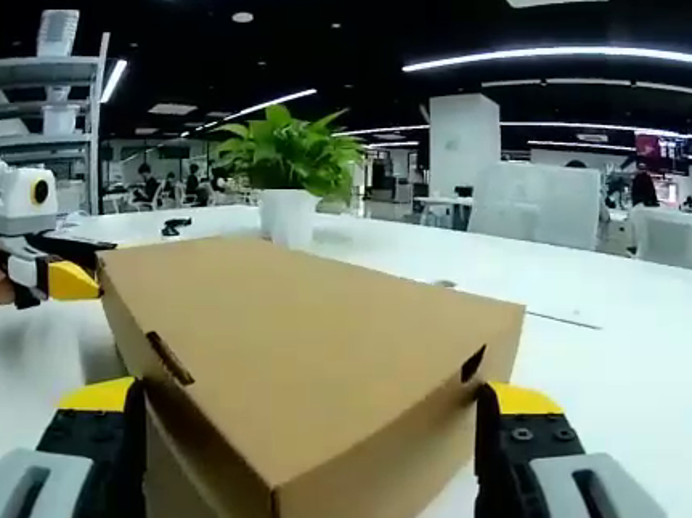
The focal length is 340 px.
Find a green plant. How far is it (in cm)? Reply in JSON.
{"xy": [280, 151], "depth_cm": 76.4}
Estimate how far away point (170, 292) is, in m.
0.167
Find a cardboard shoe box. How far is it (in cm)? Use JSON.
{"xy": [312, 380], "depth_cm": 9.0}
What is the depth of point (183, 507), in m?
0.120
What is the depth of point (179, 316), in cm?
13.6
